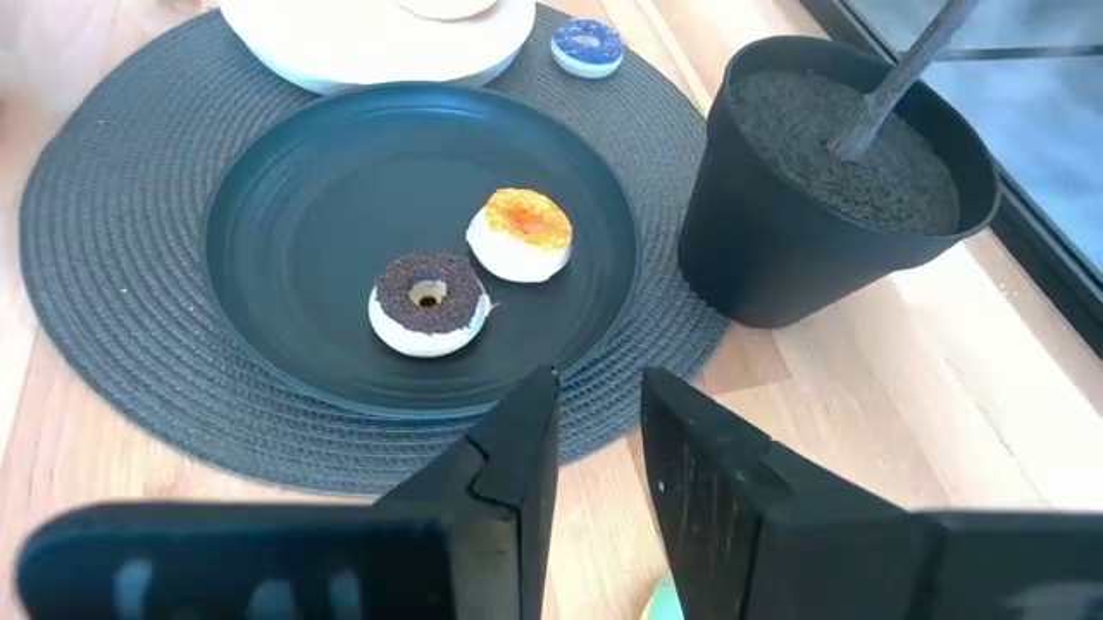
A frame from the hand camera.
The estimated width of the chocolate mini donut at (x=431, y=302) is 5.0 cm.
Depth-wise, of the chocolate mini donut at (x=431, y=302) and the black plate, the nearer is the chocolate mini donut.
